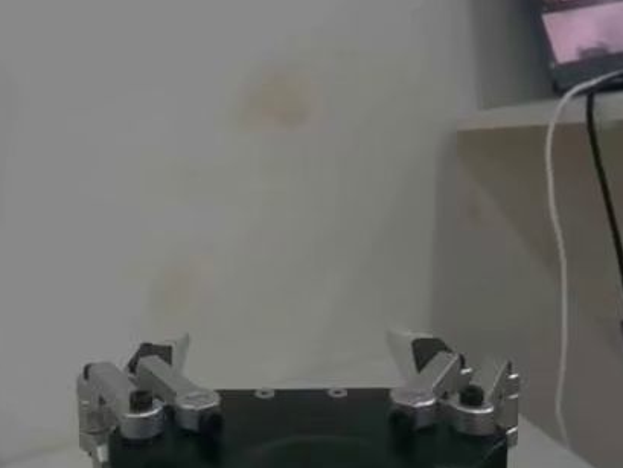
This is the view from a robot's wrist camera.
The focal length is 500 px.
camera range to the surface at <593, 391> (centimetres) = 74.4
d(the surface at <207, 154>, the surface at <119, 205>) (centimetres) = 10.6
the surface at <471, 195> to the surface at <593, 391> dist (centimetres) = 34.8
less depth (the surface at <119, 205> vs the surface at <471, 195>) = surface at <119, 205>
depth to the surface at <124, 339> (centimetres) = 52.4
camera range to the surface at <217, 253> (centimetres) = 54.5
